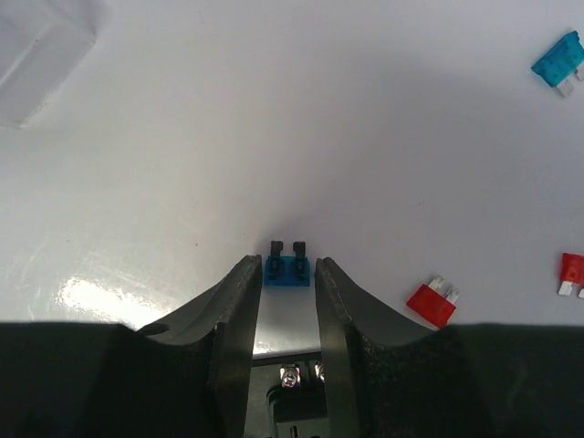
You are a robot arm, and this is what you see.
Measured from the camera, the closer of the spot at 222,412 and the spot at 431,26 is the spot at 222,412.
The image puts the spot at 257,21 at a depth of 0.139 m.
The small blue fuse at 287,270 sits 0.151 m from the camera.
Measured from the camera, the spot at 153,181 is 0.147 m away.
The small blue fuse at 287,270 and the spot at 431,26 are 0.113 m apart.
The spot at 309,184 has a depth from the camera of 0.149 m.
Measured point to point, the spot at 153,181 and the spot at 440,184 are 0.119 m apart.
